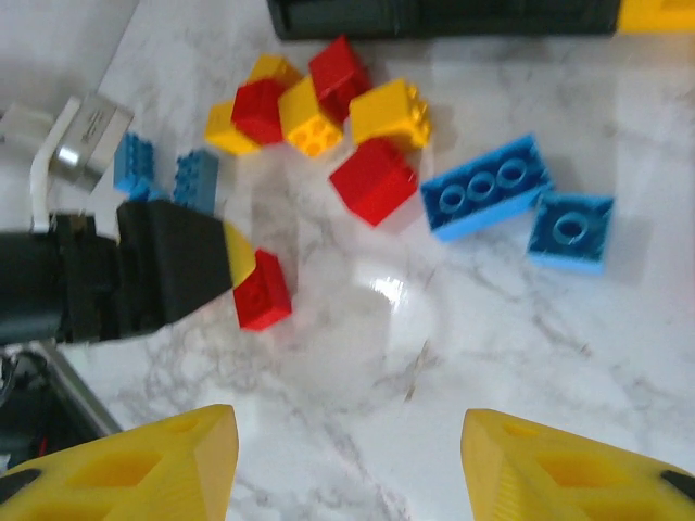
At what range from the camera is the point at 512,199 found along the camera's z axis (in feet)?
0.68

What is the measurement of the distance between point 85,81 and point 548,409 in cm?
73.5

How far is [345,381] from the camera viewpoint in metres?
0.26

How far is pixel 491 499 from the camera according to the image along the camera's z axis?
7.6cm

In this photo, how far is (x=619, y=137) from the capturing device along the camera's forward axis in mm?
212

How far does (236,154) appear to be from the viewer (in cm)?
37.5

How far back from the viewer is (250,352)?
305 mm

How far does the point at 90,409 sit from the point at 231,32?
0.39m

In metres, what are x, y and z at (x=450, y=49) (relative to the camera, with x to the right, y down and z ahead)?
(0.068, -0.143, 0.282)

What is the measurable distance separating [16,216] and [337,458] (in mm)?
630

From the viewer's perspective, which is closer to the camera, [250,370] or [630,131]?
[630,131]

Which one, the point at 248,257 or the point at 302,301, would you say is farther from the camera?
the point at 302,301

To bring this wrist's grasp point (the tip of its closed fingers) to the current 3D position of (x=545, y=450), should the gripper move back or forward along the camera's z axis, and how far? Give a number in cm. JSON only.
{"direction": "back", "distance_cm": 2.3}

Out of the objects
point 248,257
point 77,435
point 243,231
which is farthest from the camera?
point 77,435

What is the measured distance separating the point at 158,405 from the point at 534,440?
1.110ft

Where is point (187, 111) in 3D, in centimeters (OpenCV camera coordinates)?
(-16.5, -15.8, 44.0)

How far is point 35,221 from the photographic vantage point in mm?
200

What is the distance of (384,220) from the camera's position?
273 mm

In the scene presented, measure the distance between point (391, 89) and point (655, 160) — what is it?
0.14 metres

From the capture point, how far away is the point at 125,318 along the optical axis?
191 mm

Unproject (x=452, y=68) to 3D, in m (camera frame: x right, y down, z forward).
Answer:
(0.068, -0.127, 0.276)

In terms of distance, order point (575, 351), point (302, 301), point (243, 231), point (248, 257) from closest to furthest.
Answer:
point (575, 351) → point (248, 257) → point (302, 301) → point (243, 231)

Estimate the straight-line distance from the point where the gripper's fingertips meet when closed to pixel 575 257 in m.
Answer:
0.14

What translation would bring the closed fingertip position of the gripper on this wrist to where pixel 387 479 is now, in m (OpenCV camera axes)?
(0.021, 0.080, 0.135)

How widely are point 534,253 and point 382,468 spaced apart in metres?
0.14

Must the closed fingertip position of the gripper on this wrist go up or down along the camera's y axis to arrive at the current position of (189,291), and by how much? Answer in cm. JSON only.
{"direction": "up", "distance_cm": 2.3}
